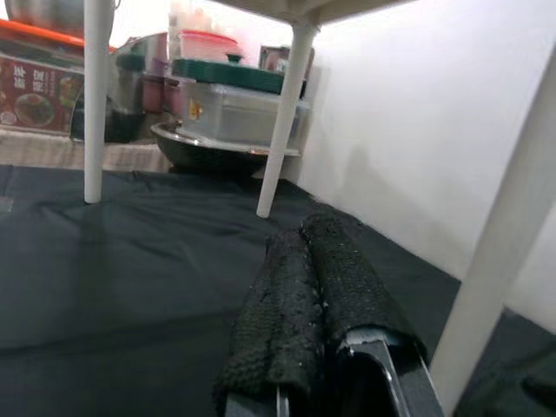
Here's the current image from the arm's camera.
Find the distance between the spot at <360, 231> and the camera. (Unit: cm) ~78.5 centimeters
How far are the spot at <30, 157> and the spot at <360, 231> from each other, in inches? ~35.7 inches
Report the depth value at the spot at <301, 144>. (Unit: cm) ~100.8 centimeters
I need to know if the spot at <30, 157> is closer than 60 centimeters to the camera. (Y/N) N
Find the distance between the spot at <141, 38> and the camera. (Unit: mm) ~1104 millimeters
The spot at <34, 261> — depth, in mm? ~433 millimeters
